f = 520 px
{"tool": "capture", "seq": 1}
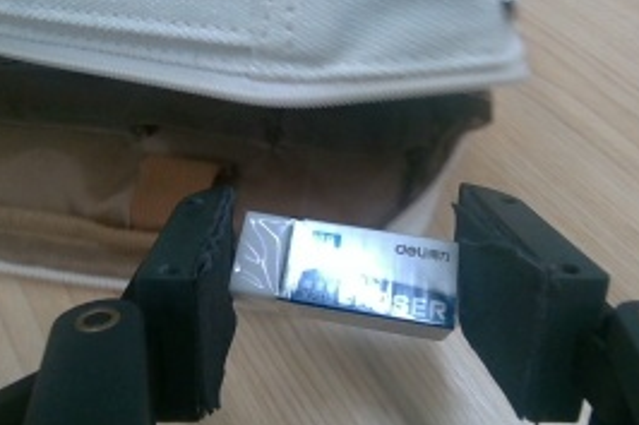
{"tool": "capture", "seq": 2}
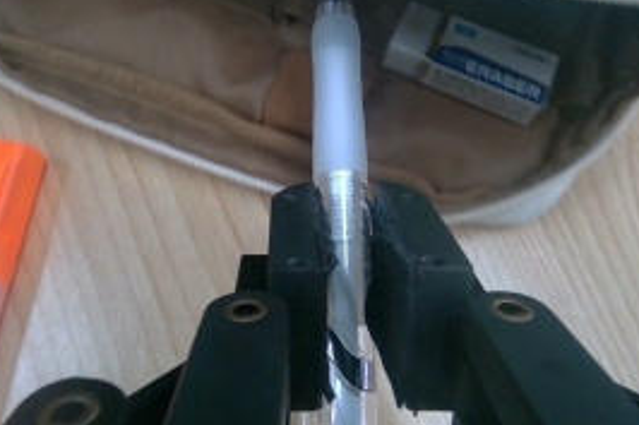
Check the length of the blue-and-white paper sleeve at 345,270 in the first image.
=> The maximum extent of the blue-and-white paper sleeve at 345,270 in the first image is roughly 27 millimeters.
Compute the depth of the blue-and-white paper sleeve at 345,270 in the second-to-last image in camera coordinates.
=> The scene depth at the blue-and-white paper sleeve at 345,270 in the second-to-last image is 84 millimeters.
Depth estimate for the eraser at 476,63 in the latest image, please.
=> The distance between the lens and the eraser at 476,63 in the latest image is 133 millimeters.
